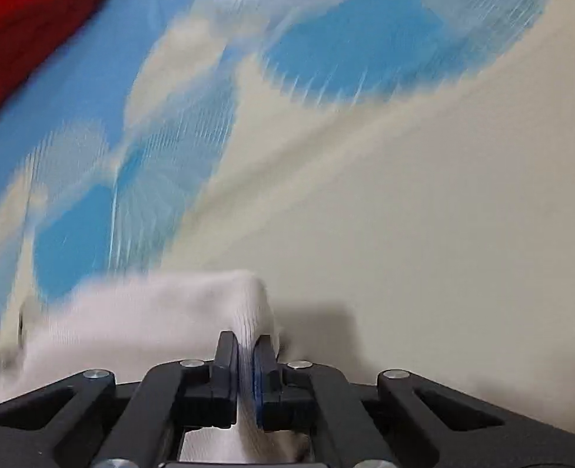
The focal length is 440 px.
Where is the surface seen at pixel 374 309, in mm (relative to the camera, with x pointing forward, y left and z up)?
(206, -42, -36)

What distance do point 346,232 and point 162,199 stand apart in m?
0.16

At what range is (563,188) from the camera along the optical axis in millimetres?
180

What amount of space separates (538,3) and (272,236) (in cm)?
23.7

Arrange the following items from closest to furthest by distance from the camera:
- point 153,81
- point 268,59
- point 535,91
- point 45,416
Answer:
point 45,416, point 535,91, point 268,59, point 153,81

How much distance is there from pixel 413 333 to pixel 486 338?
34mm

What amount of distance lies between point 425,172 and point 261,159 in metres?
0.11

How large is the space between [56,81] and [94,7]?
0.564 ft

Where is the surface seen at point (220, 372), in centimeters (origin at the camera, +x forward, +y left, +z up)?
(10.2, 1.6, -3.3)

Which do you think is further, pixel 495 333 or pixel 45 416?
pixel 495 333

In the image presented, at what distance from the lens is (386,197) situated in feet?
0.75

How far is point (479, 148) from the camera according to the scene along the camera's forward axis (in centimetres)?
21.3

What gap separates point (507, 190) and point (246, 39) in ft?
0.89

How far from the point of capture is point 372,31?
0.29 metres

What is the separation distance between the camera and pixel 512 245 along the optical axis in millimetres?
184

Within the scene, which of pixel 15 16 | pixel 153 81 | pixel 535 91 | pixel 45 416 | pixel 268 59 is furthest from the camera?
pixel 15 16

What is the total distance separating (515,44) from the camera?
22.5 cm

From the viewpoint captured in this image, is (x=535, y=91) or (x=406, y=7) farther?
(x=406, y=7)

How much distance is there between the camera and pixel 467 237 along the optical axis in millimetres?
197

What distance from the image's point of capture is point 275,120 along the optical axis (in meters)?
0.30

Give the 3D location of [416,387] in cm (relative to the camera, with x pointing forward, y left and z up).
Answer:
(8.8, -2.8, -3.3)

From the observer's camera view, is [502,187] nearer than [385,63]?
Yes

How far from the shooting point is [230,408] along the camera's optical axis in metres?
0.09
